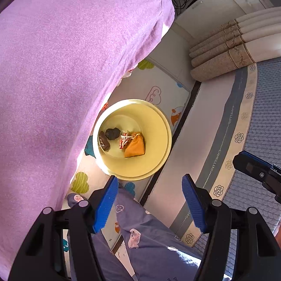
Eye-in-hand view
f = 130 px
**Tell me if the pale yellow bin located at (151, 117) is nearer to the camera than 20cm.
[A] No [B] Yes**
[A]

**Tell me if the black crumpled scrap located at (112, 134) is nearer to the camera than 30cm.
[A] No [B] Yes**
[A]

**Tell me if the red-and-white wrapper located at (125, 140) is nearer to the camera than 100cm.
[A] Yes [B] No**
[A]

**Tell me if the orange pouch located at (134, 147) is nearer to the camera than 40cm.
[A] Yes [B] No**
[B]

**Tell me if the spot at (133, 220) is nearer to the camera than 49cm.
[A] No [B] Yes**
[B]

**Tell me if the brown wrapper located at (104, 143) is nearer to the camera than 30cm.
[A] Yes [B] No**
[B]

